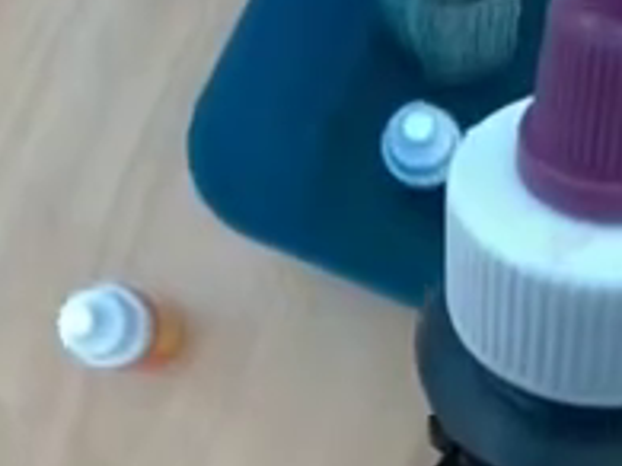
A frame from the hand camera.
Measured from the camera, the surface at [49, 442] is 270 mm away.
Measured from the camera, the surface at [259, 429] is 265 mm away.
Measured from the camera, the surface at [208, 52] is 281 mm away.
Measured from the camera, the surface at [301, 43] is 229 mm away.
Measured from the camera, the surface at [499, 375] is 87 mm away.
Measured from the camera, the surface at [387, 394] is 263 mm away.
